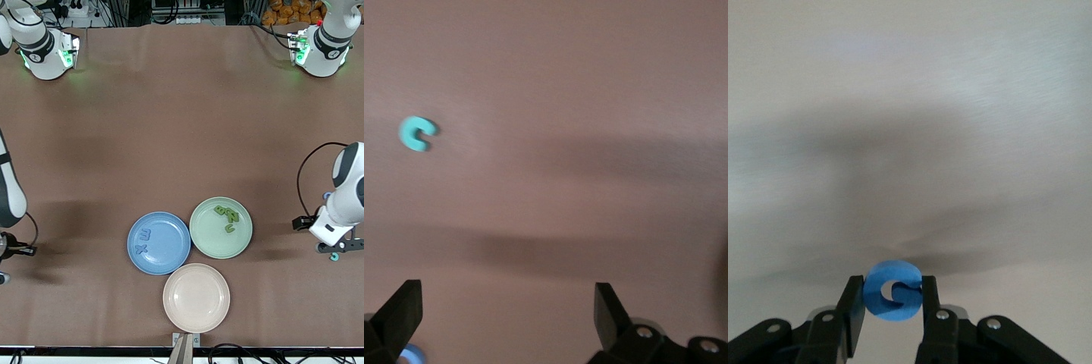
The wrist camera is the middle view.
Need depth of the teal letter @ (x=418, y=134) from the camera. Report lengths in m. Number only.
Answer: 0.218
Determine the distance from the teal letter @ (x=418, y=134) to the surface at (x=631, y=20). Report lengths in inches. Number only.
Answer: 7.0
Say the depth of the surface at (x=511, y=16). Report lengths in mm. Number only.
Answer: 210
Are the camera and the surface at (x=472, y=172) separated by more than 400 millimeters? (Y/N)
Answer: N
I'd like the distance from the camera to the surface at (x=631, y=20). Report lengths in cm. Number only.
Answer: 21.4
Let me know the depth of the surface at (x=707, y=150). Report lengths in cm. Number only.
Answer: 23.0
